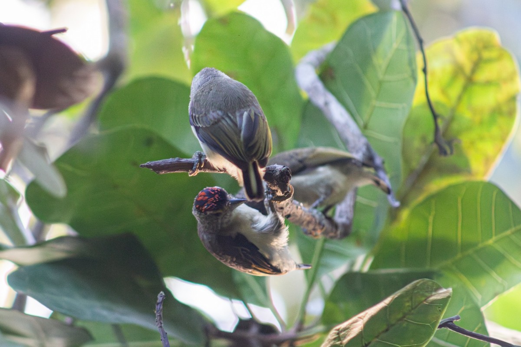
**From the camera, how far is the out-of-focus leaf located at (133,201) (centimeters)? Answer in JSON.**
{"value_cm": 39.7}

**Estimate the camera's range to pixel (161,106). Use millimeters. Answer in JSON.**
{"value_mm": 429}

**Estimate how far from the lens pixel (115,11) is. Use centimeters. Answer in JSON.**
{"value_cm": 55.5}

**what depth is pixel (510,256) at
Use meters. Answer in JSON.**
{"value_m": 0.406}

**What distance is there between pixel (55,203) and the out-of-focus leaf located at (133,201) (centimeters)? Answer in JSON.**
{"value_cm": 4.8}

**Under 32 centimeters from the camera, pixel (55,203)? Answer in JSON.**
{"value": false}

